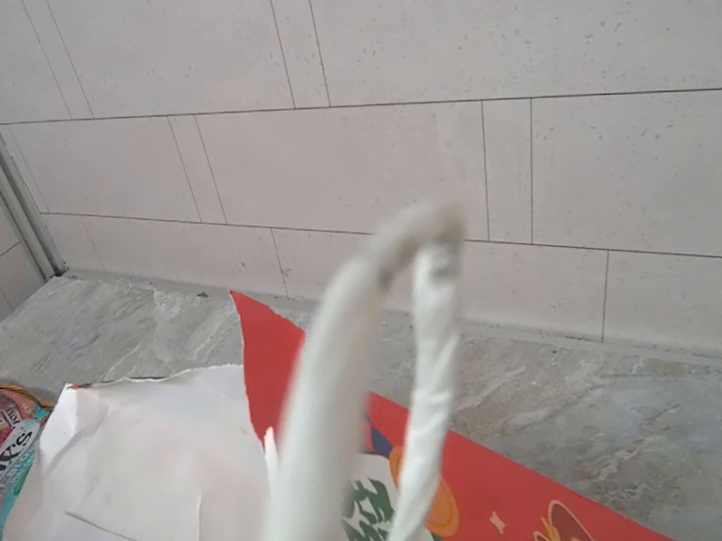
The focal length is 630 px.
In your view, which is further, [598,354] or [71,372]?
[71,372]

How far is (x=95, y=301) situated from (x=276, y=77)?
38.0 cm

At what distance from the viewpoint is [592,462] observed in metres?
0.467

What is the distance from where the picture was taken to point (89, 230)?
82.6 centimetres

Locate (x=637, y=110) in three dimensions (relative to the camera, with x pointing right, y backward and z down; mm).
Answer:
(194, -487, -104)

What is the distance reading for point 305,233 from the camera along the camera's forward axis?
2.218 feet

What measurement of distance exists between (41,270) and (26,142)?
0.189m

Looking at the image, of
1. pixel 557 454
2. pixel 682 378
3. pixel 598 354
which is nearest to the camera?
pixel 557 454

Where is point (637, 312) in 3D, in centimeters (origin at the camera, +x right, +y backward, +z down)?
(23.2, -56.8, 3.7)

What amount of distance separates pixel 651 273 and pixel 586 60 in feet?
0.571

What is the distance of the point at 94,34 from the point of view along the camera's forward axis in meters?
0.646

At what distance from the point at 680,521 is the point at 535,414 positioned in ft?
0.396

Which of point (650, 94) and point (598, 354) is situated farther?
point (598, 354)

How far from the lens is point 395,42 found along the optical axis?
0.529 metres

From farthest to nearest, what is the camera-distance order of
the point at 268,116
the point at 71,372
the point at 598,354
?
1. the point at 71,372
2. the point at 268,116
3. the point at 598,354

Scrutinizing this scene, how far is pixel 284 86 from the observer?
0.593 meters

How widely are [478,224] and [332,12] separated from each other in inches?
8.35

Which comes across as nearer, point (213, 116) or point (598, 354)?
point (598, 354)

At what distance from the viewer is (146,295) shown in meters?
0.766

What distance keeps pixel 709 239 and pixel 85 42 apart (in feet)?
1.994

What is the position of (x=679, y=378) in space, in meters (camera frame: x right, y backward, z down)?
(0.244, -0.519, 0.082)

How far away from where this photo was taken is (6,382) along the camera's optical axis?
0.667 m

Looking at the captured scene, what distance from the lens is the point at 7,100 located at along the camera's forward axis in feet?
2.476
